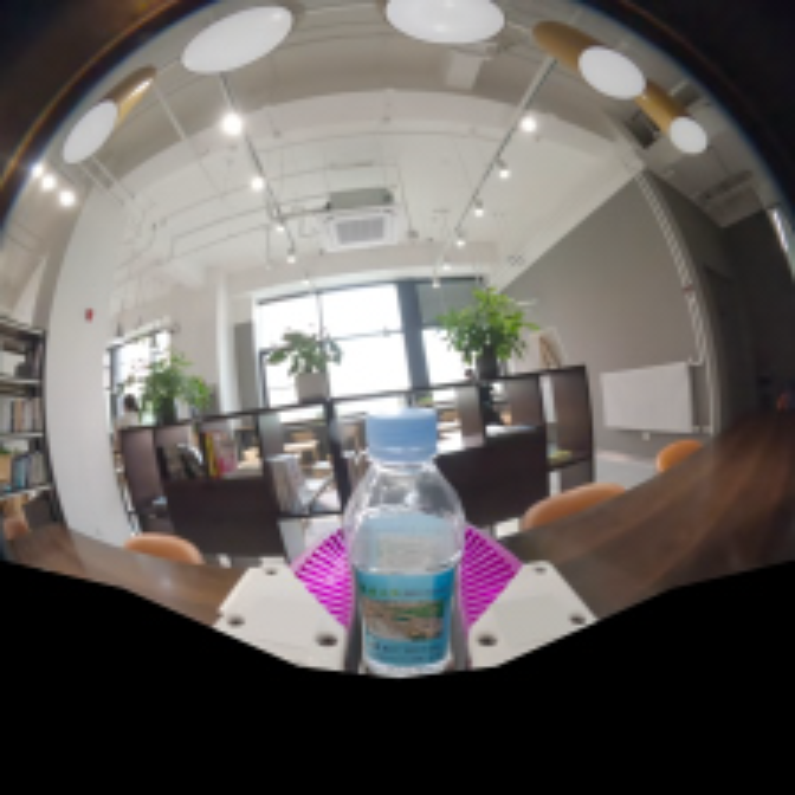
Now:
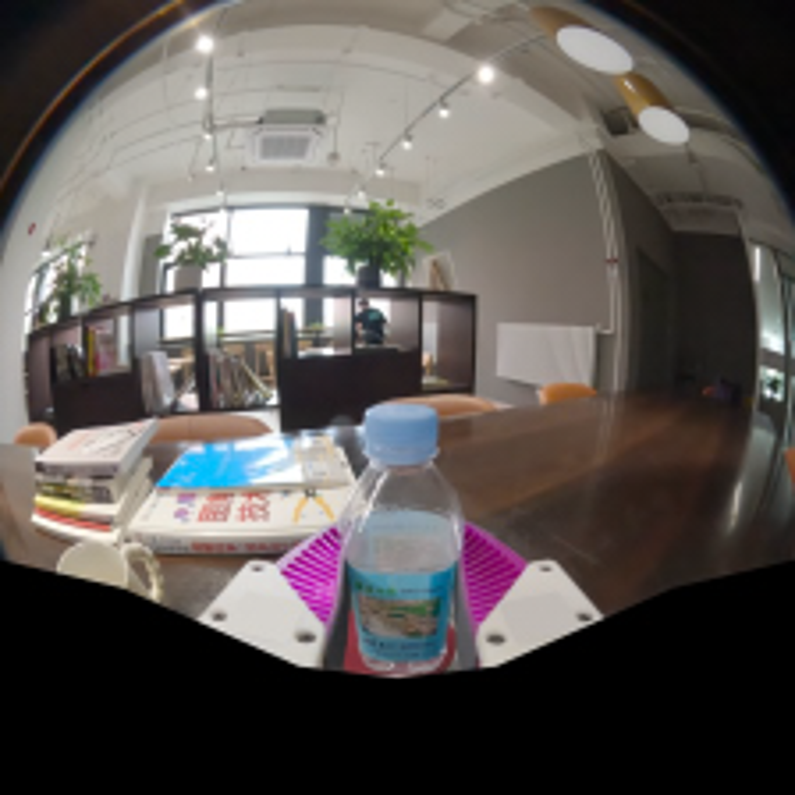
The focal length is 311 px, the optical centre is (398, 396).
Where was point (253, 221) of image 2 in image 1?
[345, 304]
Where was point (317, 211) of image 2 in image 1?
[405, 285]
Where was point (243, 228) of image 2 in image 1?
[335, 312]
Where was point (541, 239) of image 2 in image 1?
[622, 280]
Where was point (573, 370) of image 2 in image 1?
[674, 410]
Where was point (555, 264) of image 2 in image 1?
[640, 303]
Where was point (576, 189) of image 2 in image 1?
[639, 219]
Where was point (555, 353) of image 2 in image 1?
[656, 394]
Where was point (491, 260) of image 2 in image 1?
[582, 310]
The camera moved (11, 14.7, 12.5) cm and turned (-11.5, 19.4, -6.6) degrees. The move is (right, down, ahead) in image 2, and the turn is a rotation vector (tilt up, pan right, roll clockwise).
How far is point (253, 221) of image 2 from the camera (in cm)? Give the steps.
Same point in image 1: (345, 304)
Lens distortion: too large to triangulate
Depth ≈ 480.7 cm
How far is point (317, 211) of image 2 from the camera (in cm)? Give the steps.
Same point in image 1: (405, 285)
Lens distortion: too large to triangulate
Depth ≈ 522.7 cm
